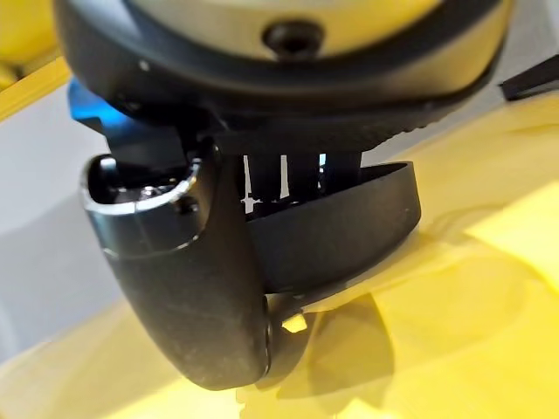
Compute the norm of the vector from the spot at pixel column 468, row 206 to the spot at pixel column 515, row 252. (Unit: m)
0.050
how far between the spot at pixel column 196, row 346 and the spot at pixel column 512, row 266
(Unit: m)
0.115
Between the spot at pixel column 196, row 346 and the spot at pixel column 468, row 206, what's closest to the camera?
spot at pixel column 196, row 346
